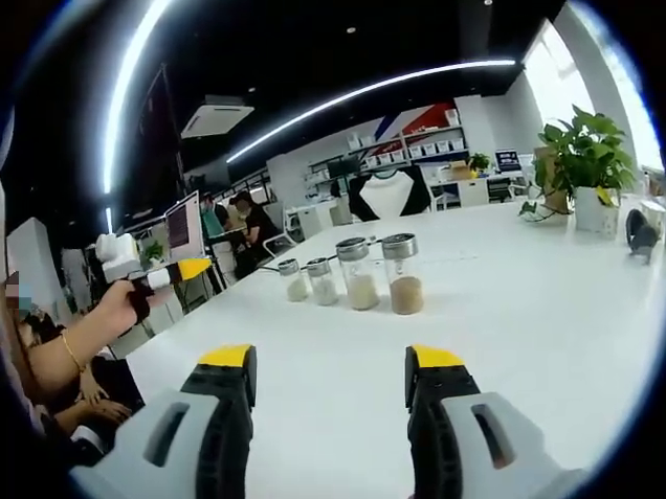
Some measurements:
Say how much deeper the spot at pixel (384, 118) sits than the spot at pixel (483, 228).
3.98 metres behind.

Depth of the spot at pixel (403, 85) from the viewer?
The camera is 3.61 metres from the spot at pixel (403, 85).

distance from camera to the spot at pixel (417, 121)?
The camera is 4.20 metres from the spot at pixel (417, 121).

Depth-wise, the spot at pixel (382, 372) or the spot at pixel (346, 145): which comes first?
Closer: the spot at pixel (382, 372)

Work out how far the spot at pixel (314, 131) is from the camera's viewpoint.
It's about 5.31 metres away.

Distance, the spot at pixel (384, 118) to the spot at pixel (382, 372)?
Approximately 5.60 metres.

